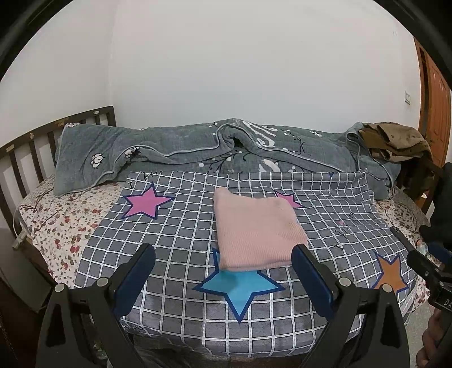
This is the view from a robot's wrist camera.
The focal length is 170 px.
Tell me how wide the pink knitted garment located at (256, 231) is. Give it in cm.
19.1 cm
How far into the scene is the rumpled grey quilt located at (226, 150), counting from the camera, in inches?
26.5 in
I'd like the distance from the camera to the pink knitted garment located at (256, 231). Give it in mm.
371 mm
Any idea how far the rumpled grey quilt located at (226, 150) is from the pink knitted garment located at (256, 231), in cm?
40.3 cm
